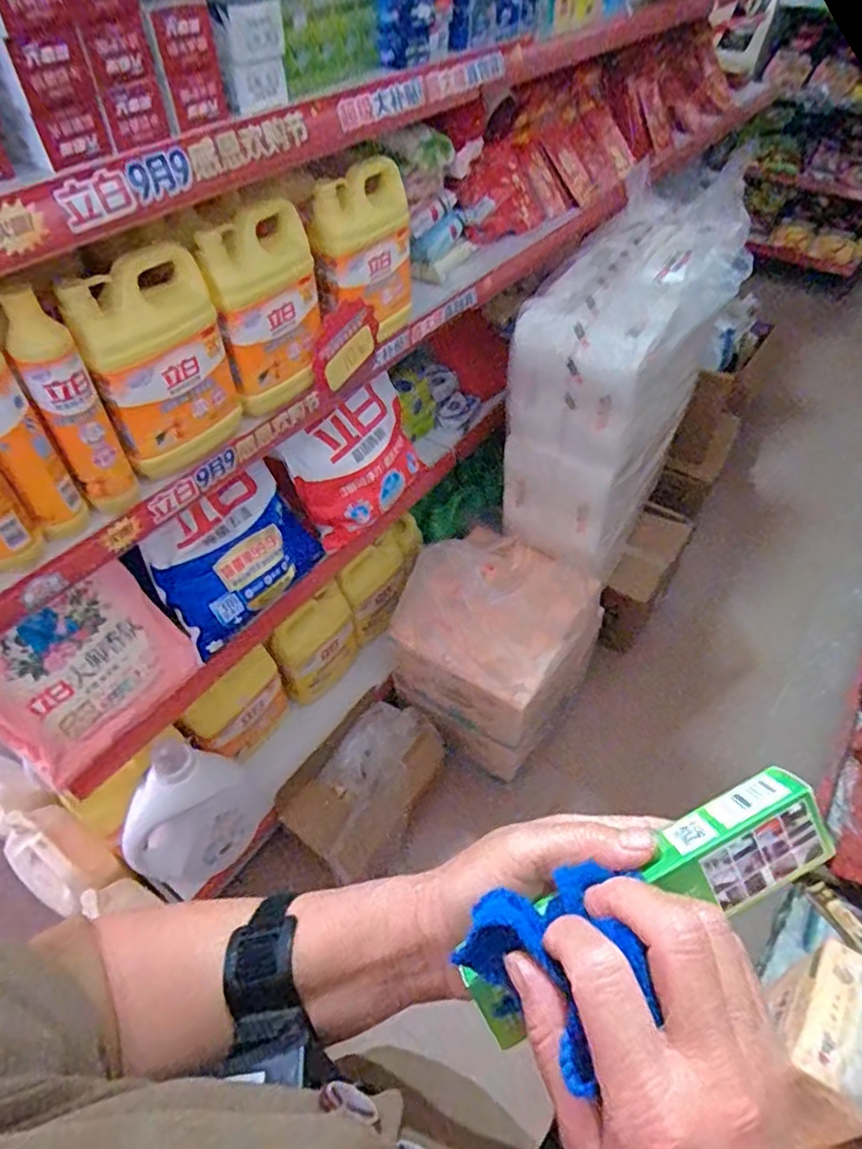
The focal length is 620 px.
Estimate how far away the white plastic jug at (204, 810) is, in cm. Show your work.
Opposite edges: (220, 755), (159, 892)
Physical size ≈ 25.0 cm
Size in pixels = sqrt((220 - 159)^2 + (892 - 755)^2) = 150 px
Distance from the camera = focal length * physical size / size in pixels = 620 * 25.0 / 150 = 103.3 cm
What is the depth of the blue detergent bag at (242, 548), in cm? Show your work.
Opposite edges: (164, 606), (295, 513)
Physical size ≈ 24.3 cm
Size in pixels = sqrt((295 - 164)^2 + (606 - 513)^2) = 161 px
Distance from the camera = focal length * physical size / size in pixels = 620 * 24.3 / 161 = 93.6 cm
